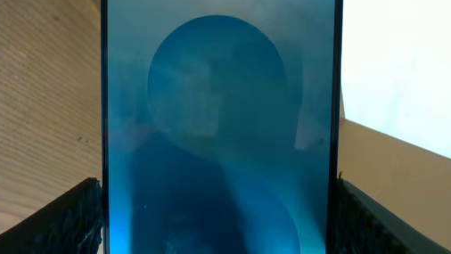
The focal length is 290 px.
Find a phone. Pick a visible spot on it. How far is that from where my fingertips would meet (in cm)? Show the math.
Where the fingertips would meet: pixel (217, 196), depth: about 9.5 cm
Phone: pixel (221, 3), depth: about 8.4 cm
Forward = object depth - fingertip depth = 8.4 - 9.5 = -1.1 cm
Right of the fingertips: about 0.1 cm
Down from the fingertips: about -6.0 cm
Total distance = sqrt(forward^2 + right^2 + down^2) = sqrt((-1.1)^2 + 0.1^2 + (-6.0)^2) = 6.1 cm
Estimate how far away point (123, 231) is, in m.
0.093
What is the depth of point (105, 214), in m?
0.093
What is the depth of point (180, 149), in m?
0.089
